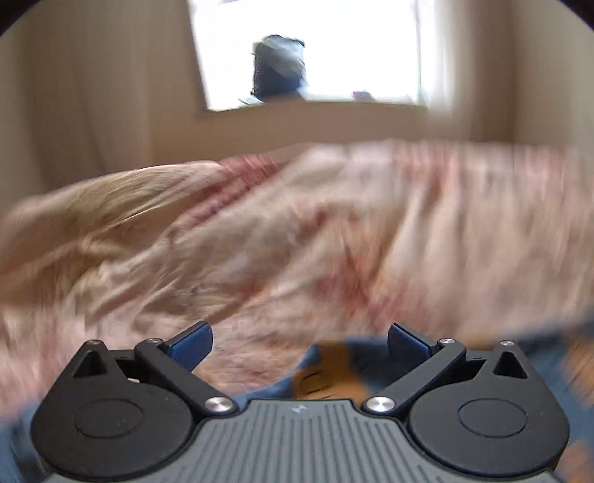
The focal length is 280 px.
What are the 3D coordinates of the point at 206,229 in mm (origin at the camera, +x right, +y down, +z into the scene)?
(-90, -26, 256)

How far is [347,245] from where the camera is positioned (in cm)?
23.5

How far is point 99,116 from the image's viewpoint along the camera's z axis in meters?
1.157

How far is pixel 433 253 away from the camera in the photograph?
0.743 ft

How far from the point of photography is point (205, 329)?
12.4 centimetres

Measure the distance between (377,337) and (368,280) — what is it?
53 millimetres

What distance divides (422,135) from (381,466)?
5.469ft

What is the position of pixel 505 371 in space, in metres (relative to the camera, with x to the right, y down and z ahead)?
(0.069, 0.039, 0.068)

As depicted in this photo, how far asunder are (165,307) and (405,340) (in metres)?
0.183

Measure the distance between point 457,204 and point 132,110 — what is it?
1562 millimetres

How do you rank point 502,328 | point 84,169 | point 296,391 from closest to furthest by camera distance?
point 296,391
point 502,328
point 84,169

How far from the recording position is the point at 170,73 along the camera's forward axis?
1.158 m

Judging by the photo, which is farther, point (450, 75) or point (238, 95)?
point (238, 95)

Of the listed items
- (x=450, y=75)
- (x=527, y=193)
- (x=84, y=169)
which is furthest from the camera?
(x=84, y=169)

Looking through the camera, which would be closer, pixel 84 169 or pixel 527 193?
pixel 527 193

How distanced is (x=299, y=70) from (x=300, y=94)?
0.157 metres

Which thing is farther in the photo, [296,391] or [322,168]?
[322,168]

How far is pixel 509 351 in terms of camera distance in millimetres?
70

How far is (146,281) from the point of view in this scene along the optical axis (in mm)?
225

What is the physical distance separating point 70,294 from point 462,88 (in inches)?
67.62

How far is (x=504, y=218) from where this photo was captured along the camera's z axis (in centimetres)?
25.7

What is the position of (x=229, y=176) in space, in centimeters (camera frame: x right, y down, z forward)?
(-9.1, -10.3, 33.9)

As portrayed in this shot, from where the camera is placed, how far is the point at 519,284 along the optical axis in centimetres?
18.8
